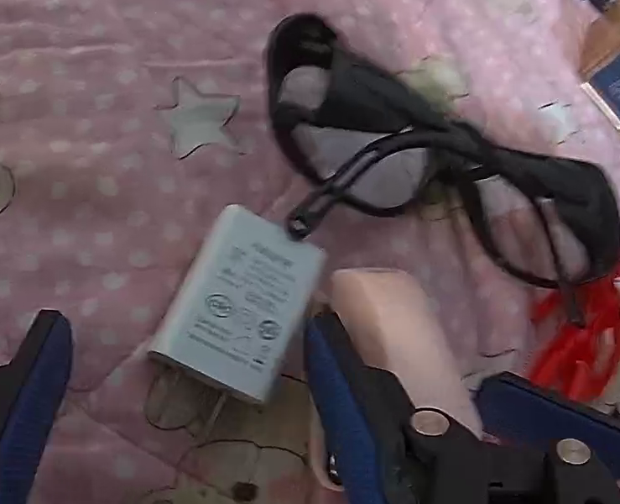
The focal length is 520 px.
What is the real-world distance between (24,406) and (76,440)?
4.1cm

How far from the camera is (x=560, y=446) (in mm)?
81

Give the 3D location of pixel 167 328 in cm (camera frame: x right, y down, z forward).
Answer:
(-3.3, 1.8, 11.6)

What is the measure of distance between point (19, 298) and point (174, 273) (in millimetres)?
42

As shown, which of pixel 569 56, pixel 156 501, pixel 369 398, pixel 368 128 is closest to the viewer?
pixel 369 398

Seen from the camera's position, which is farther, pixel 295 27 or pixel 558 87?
pixel 558 87

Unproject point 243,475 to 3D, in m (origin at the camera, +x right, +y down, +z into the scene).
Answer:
(-0.015, 0.060, 0.130)

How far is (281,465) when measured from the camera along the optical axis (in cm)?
13.4

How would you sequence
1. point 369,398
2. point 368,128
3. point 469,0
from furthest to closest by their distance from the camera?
point 469,0
point 368,128
point 369,398

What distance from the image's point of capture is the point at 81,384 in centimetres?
12.0

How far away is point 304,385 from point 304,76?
0.086 m

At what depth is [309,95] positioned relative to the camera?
0.446 feet

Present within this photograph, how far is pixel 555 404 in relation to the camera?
128 mm

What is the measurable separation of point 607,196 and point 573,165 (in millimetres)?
19

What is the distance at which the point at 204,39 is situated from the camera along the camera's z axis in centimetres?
15.6

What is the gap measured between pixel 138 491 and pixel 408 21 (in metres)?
0.190

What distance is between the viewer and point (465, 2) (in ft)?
0.693

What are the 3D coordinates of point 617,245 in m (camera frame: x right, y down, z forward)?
(0.116, 0.002, 0.168)

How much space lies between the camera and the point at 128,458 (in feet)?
0.394

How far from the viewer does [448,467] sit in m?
0.076

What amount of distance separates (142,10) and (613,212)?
184 mm

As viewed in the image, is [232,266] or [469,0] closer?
[232,266]

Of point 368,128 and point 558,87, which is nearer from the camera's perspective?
point 368,128
